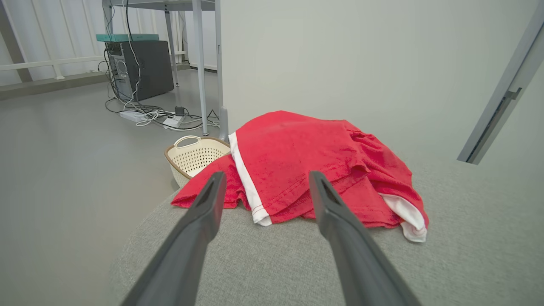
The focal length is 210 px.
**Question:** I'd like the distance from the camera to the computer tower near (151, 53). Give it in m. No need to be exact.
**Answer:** 1.48

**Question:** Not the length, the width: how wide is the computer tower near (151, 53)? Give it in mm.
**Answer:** 413

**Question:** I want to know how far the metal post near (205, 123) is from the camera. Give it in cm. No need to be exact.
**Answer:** 126

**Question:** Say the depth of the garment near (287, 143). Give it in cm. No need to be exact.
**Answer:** 28

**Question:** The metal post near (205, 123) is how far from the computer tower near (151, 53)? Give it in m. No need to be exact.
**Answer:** 0.76

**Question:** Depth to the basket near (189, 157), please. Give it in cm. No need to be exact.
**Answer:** 89

